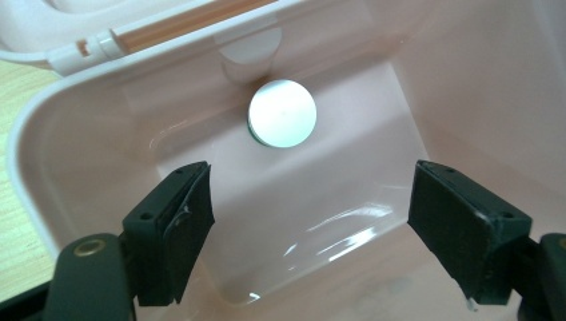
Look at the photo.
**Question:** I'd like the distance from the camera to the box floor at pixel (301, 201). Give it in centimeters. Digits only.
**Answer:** 23.1

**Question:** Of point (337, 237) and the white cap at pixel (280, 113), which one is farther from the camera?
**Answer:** point (337, 237)

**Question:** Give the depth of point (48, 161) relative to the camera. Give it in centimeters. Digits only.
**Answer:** 9.9

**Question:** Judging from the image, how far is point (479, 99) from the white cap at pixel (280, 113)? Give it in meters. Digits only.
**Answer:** 0.126

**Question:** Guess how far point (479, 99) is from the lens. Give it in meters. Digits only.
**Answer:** 0.181

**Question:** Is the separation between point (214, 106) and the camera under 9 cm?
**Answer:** No

